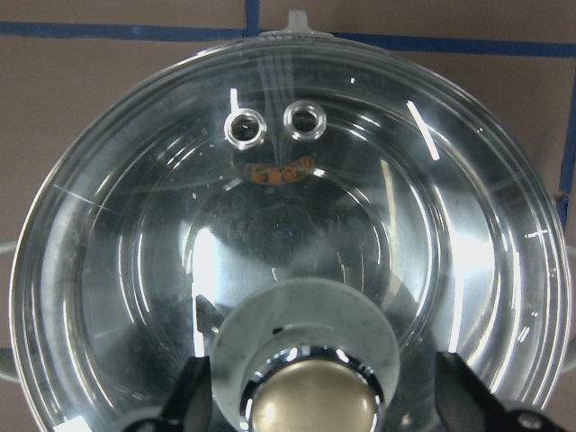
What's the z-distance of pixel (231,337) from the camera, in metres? 0.147 m
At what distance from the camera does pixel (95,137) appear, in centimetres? 16.3 cm
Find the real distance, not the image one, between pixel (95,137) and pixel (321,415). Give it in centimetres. 13.0 cm
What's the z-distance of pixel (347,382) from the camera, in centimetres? 12.1 cm
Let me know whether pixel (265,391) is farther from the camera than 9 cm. yep
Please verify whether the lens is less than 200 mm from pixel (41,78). nope
